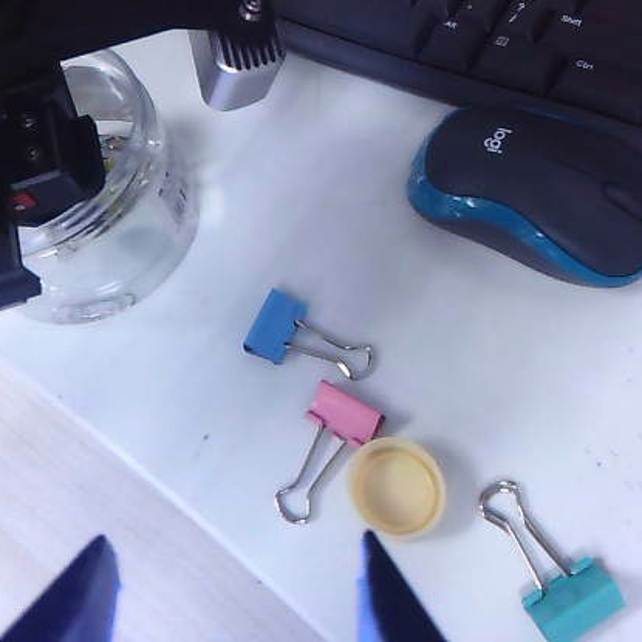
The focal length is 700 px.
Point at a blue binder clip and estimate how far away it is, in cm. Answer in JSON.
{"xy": [276, 325], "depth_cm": 27.2}
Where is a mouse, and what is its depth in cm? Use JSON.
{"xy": [557, 194], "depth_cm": 25.0}
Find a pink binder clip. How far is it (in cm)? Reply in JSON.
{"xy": [351, 421], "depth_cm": 25.0}
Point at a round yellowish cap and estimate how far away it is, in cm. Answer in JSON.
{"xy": [396, 480], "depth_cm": 24.2}
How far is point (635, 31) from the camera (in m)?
0.286
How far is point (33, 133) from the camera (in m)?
0.200
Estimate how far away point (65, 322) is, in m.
0.294
